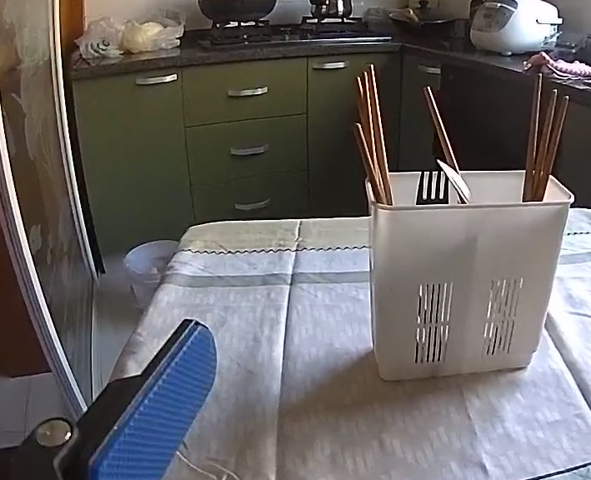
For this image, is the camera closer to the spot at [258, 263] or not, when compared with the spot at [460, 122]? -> yes
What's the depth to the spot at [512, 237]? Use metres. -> 0.33
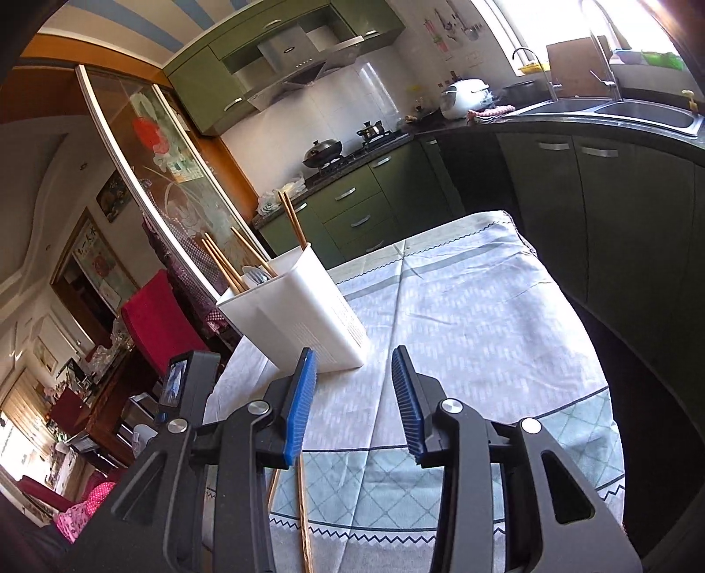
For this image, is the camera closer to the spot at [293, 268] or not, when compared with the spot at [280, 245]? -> yes
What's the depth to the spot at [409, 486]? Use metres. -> 0.18
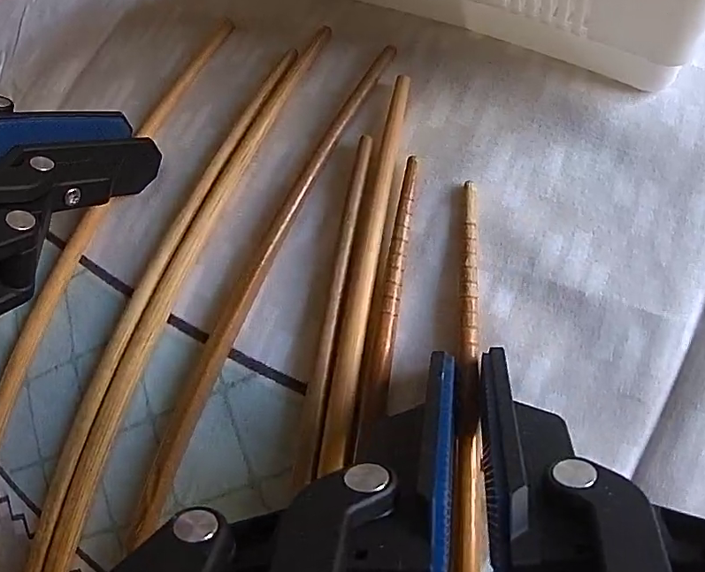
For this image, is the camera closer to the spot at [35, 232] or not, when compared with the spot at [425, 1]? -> yes
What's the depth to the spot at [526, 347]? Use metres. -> 0.13
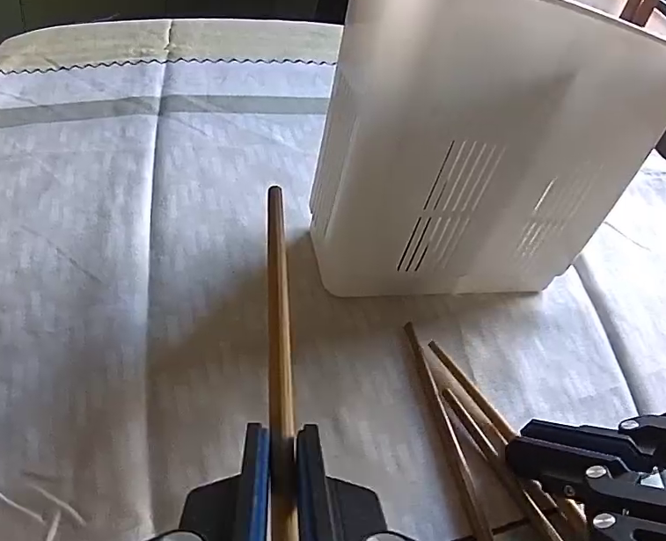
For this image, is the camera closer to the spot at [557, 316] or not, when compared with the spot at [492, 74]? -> no
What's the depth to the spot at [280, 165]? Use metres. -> 0.31
